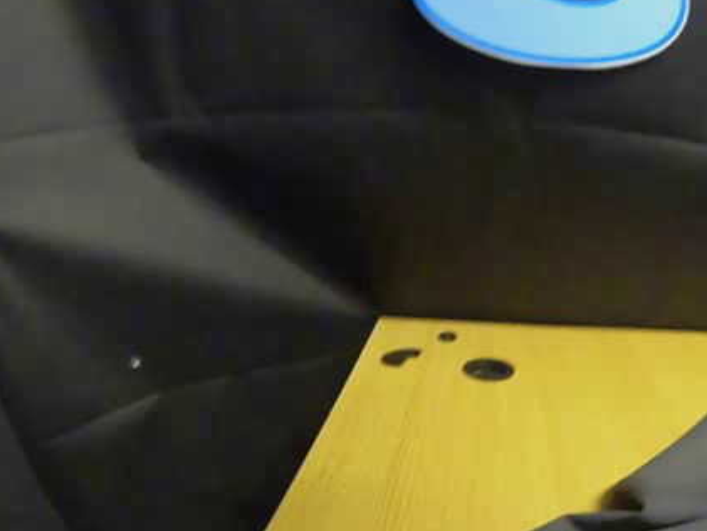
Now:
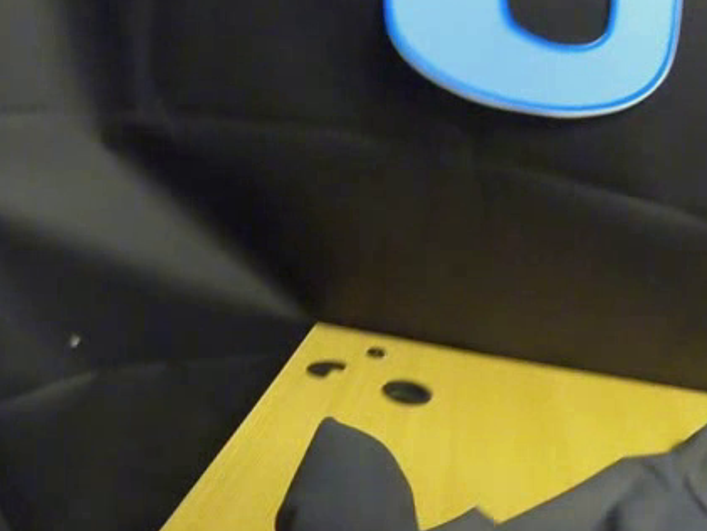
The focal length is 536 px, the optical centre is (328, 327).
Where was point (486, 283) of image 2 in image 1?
[551, 250]
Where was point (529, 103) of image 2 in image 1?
[567, 59]
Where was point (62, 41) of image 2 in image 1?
[82, 56]
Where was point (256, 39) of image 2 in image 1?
[281, 30]
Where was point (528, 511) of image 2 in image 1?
[643, 466]
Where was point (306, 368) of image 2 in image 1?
[380, 360]
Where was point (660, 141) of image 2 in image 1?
[696, 83]
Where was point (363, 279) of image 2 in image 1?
[423, 264]
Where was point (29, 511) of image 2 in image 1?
out of view
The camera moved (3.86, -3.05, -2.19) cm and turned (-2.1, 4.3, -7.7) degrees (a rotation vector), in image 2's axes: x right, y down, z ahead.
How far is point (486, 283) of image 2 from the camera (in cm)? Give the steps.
In image 1: (551, 250)
Lens distortion: too large to triangulate
Estimated depth: about 60.2 cm
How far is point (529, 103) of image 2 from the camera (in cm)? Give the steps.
In image 1: (567, 59)
Lens distortion: too large to triangulate
Estimated depth: about 44.0 cm
